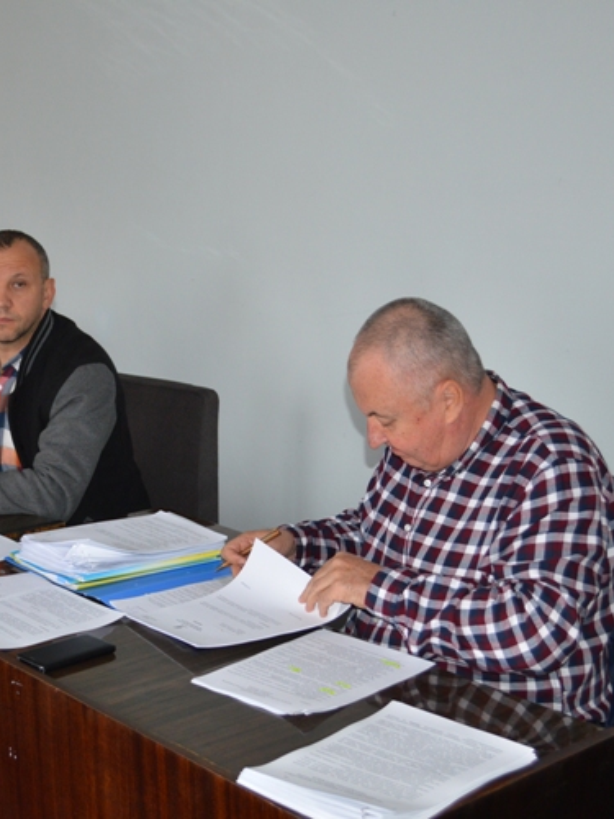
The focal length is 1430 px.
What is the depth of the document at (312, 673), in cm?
206.9
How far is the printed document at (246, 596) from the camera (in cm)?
232.2
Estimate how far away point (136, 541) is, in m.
2.61
